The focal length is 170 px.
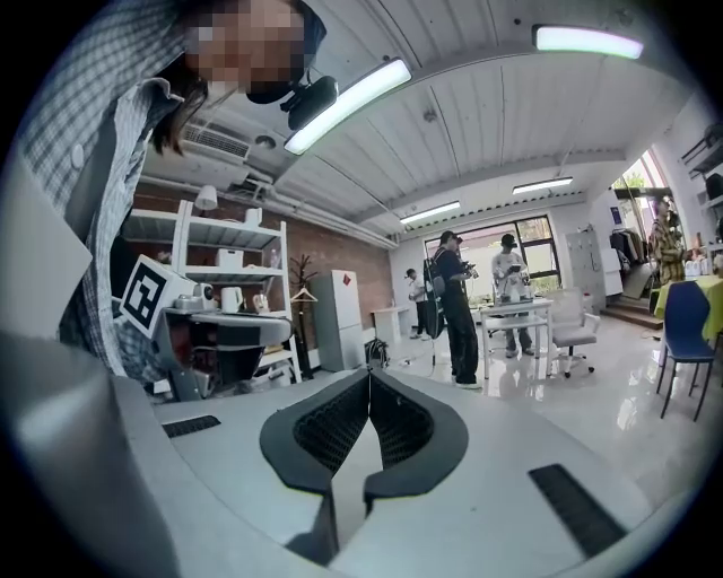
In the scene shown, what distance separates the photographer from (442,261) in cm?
161.3

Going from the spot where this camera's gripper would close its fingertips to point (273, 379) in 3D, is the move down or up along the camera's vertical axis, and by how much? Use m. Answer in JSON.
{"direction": "down", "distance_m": 0.836}

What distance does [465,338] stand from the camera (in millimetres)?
1479

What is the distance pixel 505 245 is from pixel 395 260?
3474mm

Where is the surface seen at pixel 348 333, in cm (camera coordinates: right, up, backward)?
(-26.7, -68.4, -245.9)

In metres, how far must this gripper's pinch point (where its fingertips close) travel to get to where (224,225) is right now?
1.835

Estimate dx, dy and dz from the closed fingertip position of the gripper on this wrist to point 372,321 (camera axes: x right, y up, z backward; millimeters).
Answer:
(145, -770, -3983)

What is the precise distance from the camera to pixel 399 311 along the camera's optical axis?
426.0 cm

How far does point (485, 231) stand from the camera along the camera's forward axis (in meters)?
4.040

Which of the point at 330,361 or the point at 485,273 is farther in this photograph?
the point at 485,273

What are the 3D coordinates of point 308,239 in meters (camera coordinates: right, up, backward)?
(-1.004, 0.830, -2.830)

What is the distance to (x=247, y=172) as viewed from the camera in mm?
1463

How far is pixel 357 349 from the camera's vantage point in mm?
2595

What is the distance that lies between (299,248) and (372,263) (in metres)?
2.140

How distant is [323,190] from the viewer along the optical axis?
8.270 ft

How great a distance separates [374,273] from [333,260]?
1.427m

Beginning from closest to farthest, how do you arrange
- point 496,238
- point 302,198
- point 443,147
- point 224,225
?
point 224,225 → point 443,147 → point 302,198 → point 496,238

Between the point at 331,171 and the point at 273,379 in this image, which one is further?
the point at 331,171

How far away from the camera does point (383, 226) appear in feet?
14.178

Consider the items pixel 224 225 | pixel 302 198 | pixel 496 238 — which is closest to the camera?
pixel 224 225

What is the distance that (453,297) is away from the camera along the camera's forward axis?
1.555 metres

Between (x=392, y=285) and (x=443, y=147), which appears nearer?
(x=443, y=147)

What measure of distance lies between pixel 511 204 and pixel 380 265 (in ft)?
12.699

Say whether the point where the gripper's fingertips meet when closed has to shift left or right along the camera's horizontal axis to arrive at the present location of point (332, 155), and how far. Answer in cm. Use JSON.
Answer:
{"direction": "left", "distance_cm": 42.2}

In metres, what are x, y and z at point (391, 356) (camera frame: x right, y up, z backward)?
(0.440, -1.221, -2.882)

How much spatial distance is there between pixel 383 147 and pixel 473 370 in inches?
108.72

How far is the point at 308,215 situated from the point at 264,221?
687mm
